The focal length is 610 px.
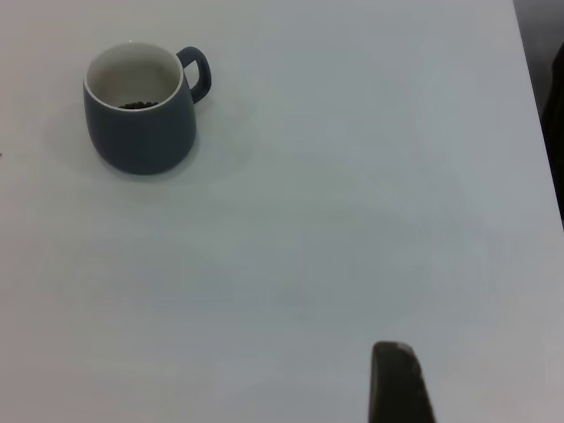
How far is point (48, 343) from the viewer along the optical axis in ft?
1.494

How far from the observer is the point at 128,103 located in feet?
1.712

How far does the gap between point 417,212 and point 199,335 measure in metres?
0.214

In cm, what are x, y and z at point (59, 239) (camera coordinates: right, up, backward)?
(-18.2, -2.3, -50.0)

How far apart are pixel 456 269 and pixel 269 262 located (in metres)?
0.154

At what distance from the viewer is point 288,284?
490 mm

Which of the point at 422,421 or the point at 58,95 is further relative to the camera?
the point at 58,95

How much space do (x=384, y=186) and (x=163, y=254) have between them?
0.659 ft

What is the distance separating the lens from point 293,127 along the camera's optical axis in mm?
571

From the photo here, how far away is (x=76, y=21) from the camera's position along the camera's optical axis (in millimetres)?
625

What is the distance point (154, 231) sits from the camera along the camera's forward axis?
50.8 centimetres

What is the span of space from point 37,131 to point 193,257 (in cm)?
19.3

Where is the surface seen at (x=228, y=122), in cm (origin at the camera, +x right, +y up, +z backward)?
(-5.0, 8.3, -57.0)

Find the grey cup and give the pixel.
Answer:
(141, 123)

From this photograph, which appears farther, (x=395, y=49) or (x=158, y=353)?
(x=395, y=49)

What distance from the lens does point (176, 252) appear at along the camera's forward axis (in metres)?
0.499

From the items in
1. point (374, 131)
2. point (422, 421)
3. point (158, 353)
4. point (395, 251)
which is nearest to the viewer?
point (422, 421)

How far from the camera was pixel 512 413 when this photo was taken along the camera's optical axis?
17.60 inches
